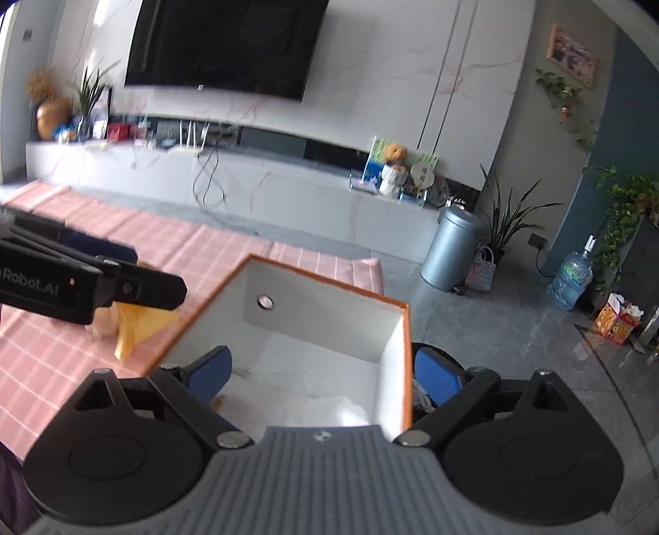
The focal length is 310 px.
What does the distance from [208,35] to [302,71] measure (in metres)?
0.609

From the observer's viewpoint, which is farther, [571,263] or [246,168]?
[571,263]

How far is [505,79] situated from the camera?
1.300 metres

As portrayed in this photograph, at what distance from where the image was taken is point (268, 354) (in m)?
0.397

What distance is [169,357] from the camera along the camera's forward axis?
0.753 ft

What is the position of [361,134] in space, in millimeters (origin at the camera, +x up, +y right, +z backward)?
(804, 207, -1595)

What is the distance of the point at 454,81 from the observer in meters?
1.368

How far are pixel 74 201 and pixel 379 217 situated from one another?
137.4 cm

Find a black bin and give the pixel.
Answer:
(424, 395)

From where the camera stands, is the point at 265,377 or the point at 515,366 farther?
the point at 515,366

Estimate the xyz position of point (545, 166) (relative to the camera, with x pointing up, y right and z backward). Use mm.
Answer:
(727, 1440, -1541)

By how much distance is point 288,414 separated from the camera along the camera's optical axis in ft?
1.069

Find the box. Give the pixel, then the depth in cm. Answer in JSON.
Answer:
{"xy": [325, 282], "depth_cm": 38.0}

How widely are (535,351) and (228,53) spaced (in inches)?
88.43

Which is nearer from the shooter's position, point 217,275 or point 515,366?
point 217,275

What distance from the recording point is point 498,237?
64.07 inches

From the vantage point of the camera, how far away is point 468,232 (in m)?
1.349

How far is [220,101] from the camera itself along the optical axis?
153.0cm

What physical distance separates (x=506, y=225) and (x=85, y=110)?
281.8cm
